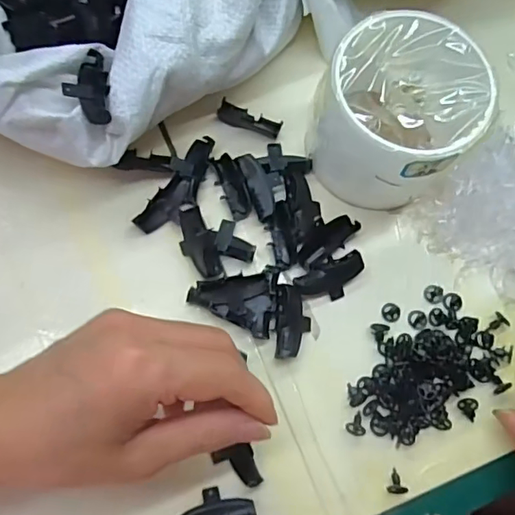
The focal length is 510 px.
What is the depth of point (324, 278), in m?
0.295
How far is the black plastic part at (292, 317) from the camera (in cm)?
29.2
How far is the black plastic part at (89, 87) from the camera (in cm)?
26.7
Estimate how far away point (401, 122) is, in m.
0.257
